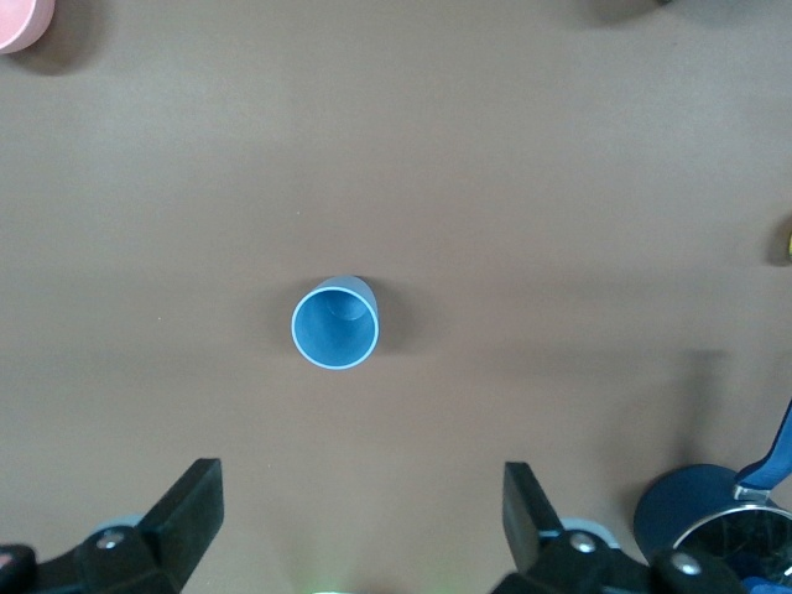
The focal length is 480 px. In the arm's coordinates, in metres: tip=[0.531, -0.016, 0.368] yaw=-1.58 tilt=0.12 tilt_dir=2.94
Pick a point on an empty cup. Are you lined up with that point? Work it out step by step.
Empty cup: at (335, 322)
Going straight down, the gripper lands at: (393, 274)
Error right in the picture ≈ -0.063 m
Error up in the picture ≈ -0.051 m
Picture right, in the arm's axes = (cos(yaw), sin(yaw)) = (cos(-1.58), sin(-1.58)) = (-0.009, -1.000)
Picture up, in the arm's axes = (-sin(yaw), cos(yaw)) = (1.000, -0.009)
Move = error right × picture right + error up × picture up = -0.063 × (-0.009, -1.000) + (-0.051) × (1.000, -0.009) = (-0.050, 0.063) m
New position = tip + move = (0.531, -0.016) + (-0.050, 0.063) = (0.481, 0.047) m
Distance to move = √((-0.050)² + 0.063²) = 0.080 m
Lined up (within 0.02 m)? 0.080 ≥ 0.02, so no
